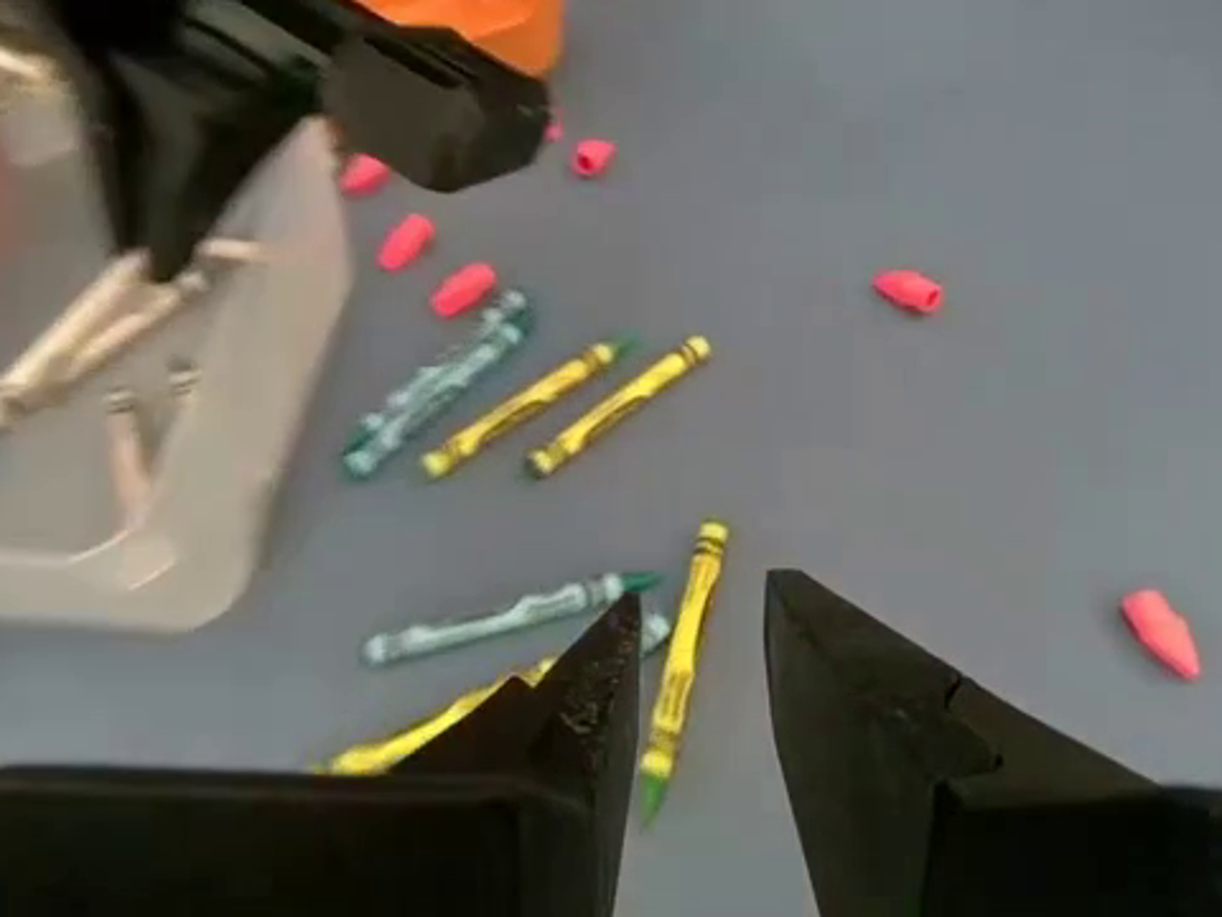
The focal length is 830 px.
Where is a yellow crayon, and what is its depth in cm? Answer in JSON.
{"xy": [673, 689], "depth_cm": 23.2}
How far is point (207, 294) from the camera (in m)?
0.329
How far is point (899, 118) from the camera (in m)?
0.362
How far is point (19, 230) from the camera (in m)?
0.301
